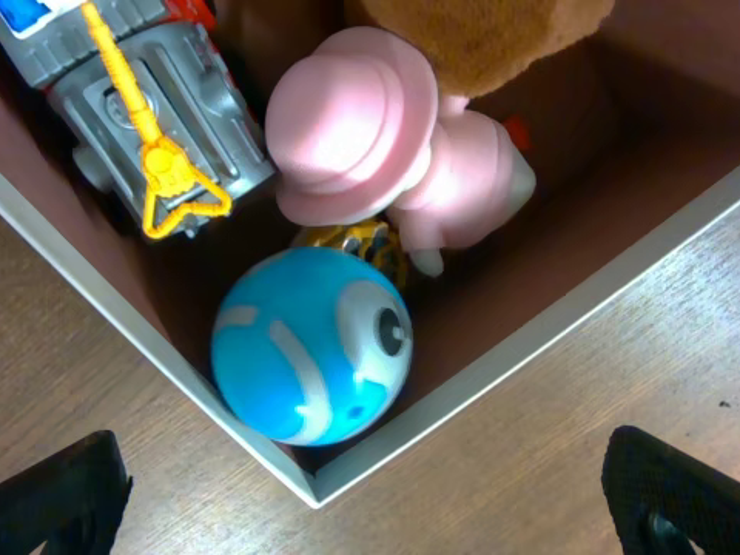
the blue ball real width (cm): 5.7
the blue ball at pixel [312, 346] to the brown plush at pixel [483, 37] dist (cm): 10.3
